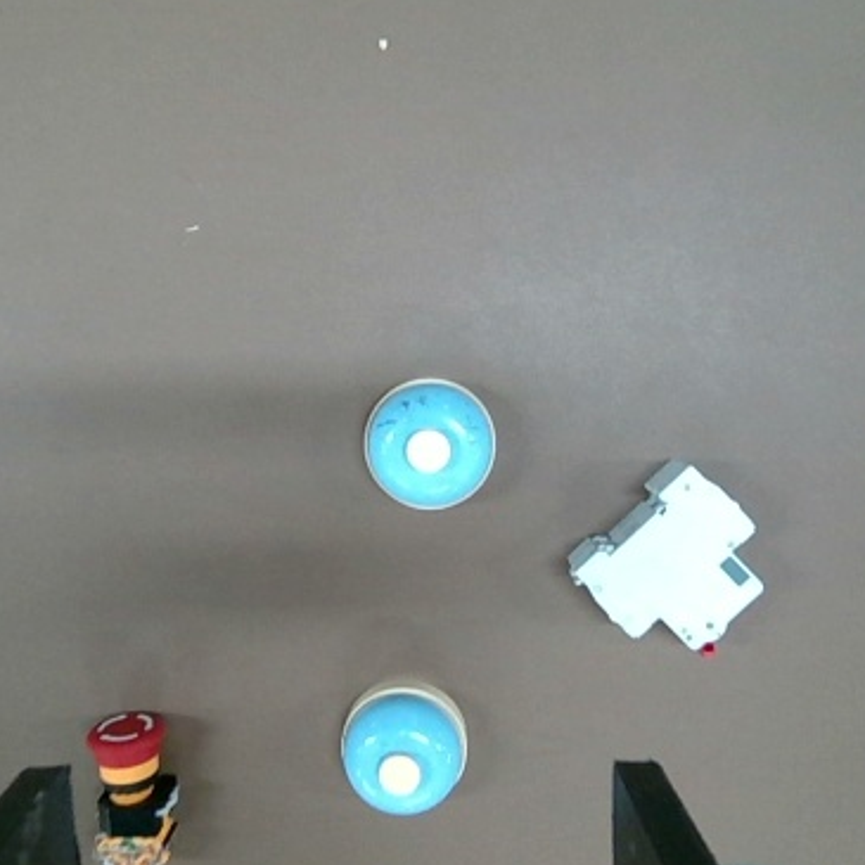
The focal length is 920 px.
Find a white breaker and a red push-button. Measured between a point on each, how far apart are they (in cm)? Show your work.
White breaker: pixel (667, 558), depth: about 42.0 cm
Red push-button: pixel (129, 792), depth: about 45.5 cm
Offset across the image: about 28.5 cm
Depth offset = 45.5 - 42.0 = 3.5 cm
Distance = sqrt(offset across the image^2 + depth offset^2) = sqrt(28.5^2 + 3.5^2) = 28.7 cm
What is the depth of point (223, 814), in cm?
48.2
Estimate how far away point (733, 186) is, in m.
0.435
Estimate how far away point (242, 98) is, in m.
0.445
